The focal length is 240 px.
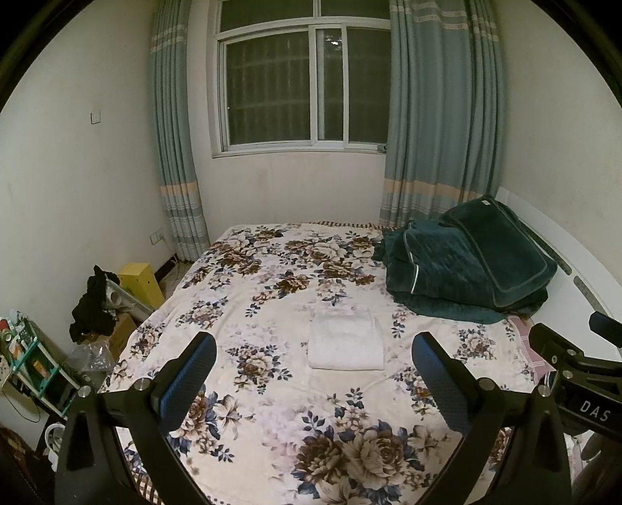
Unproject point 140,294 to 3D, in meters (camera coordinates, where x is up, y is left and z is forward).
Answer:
(-0.222, 1.174, 1.331)

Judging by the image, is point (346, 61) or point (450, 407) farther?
point (346, 61)

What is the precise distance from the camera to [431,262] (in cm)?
86.7

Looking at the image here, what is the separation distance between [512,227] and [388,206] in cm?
80.9

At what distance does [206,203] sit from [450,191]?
5.991 feet

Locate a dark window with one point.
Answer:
(303, 82)

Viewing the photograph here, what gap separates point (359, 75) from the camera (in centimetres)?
117.9

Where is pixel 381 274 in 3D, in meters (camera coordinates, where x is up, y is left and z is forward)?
(-0.055, -0.308, 1.053)

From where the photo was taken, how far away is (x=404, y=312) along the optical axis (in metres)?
0.873

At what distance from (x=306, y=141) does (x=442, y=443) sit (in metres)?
1.733

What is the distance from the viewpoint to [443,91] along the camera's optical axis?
39.40 inches

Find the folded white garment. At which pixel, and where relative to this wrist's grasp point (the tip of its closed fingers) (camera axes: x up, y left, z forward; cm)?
(346, 340), offset (-22.9, -11.3, 64.3)

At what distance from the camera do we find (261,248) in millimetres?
1269

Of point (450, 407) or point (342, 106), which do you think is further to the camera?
point (342, 106)

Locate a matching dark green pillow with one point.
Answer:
[502,249]

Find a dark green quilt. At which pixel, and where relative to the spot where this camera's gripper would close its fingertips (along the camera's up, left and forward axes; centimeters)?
(467, 264), offset (2.3, -62.0, 69.8)

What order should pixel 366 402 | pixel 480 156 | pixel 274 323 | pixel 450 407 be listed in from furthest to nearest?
pixel 480 156, pixel 274 323, pixel 366 402, pixel 450 407

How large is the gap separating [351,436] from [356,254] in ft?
2.788

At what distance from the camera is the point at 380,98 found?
48.82 inches

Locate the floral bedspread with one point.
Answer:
(272,408)

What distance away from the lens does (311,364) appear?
70.1 cm

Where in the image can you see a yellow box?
[142,284]

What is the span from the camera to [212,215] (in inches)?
72.64
